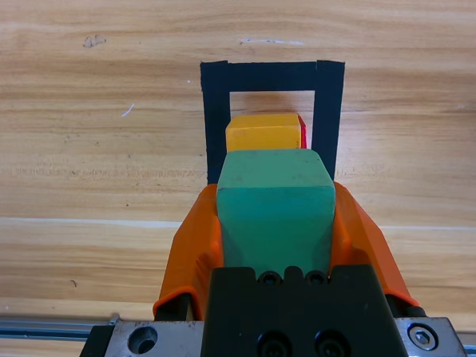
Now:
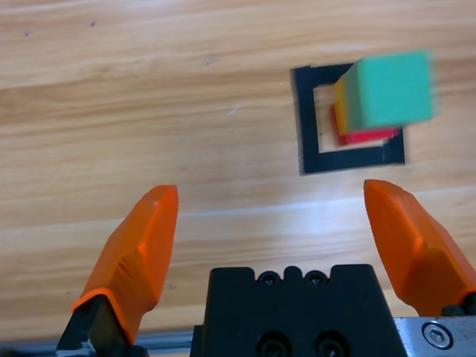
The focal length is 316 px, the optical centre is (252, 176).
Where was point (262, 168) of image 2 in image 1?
[164, 182]
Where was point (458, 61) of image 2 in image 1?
[424, 74]
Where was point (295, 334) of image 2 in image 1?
on the gripper
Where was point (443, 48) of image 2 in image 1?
[409, 54]
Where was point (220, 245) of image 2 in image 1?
[122, 252]
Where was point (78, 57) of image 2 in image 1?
out of view
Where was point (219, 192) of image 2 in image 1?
[117, 202]
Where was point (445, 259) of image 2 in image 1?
on the gripper
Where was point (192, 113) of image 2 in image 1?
[77, 110]
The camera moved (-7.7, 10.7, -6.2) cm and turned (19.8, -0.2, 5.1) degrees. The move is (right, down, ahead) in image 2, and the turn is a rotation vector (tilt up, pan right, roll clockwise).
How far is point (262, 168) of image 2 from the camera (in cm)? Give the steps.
In image 1: (164, 182)
Lens distortion: small
With the camera's turn undone = (164, 182) rotated by (-19.8, 0.2, -5.1) degrees = (165, 305)
Disparity in y = 305 - 168 = 137 px
Pixels from centre = 305 - 176 = 129 px
Depth = (focal length × move down - pixels from centre × move ahead) / disparity = (316 × 10.7 - 129 × (-6.2)) / 137 = (3381.2 - (-799.8)) / 137 = 4181 / 137 = 30.5 cm
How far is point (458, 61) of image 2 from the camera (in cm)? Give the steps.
In image 1: (424, 74)
Lens distortion: small
With the camera's turn undone = (424, 74) rotated by (-19.8, 0.2, -5.1) degrees = (411, 172)
Disparity in y = 172 - 61 = 111 px
Pixels from centre = 172 - 176 = -4 px
Depth = (focal length × move down - pixels from centre × move ahead) / disparity = (316 × 10.7 - (-4) × (-6.2)) / 111 = (3381.2 - 24.8) / 111 = 3356.4 / 111 = 30.2 cm
